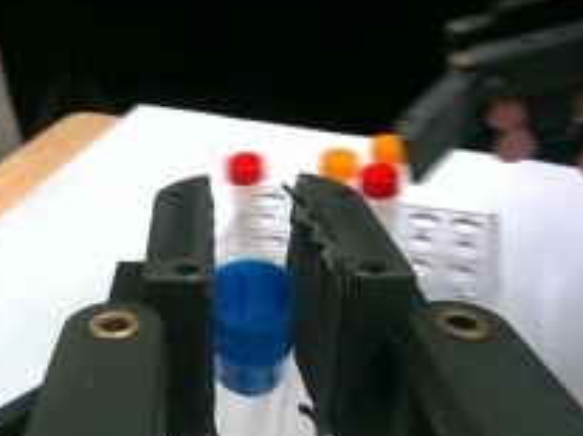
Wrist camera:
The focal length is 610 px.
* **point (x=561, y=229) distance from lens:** 20 in
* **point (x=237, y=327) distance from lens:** 4 in
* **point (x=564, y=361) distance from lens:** 16 in
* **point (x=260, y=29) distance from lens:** 48 in
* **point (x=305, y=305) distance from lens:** 4 in
